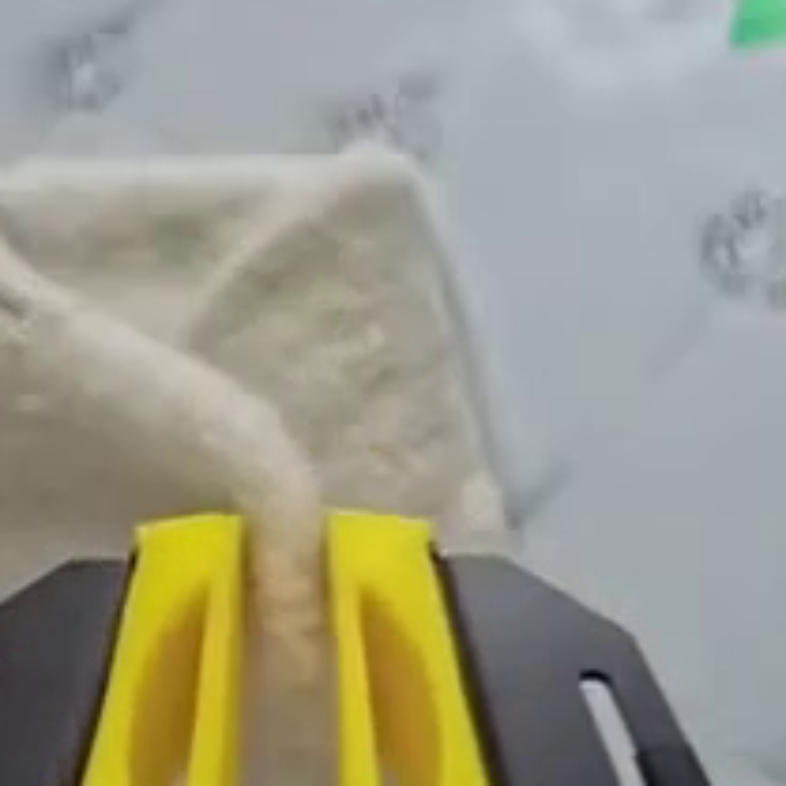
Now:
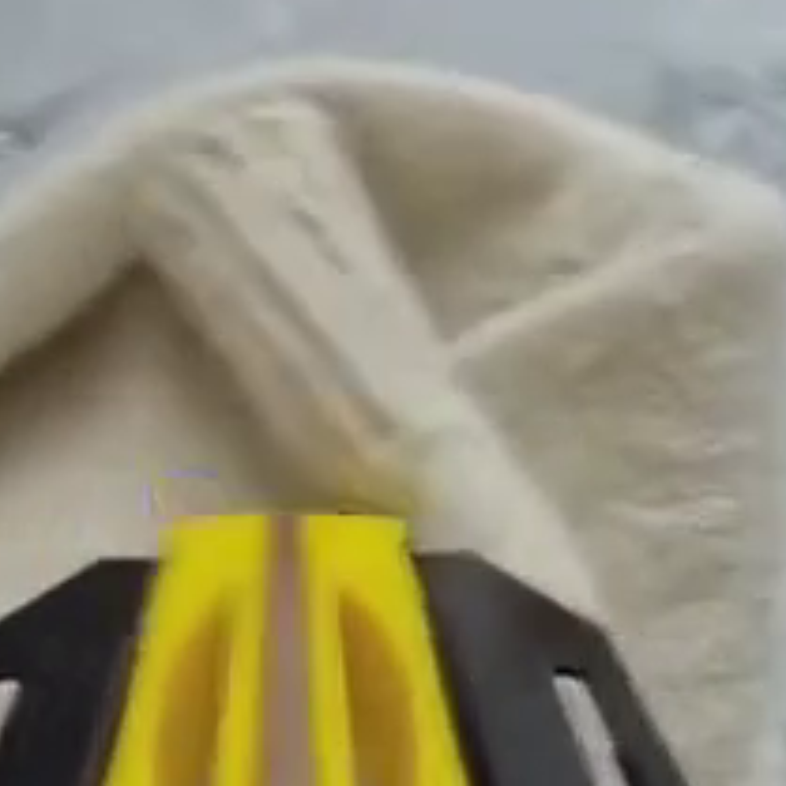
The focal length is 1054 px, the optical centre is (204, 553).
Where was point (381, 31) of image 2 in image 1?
[145, 144]
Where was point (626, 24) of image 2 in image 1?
[303, 88]
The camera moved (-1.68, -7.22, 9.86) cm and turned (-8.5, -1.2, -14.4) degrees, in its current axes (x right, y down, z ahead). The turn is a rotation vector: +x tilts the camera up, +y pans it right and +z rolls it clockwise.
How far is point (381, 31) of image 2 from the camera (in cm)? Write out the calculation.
In image 1: (145, 144)
Lens distortion: too large to triangulate
Depth by eye ≈ 27.4 cm
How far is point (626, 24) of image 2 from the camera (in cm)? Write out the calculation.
In image 1: (303, 88)
Lens distortion: too large to triangulate
Depth by eye ≈ 24.2 cm
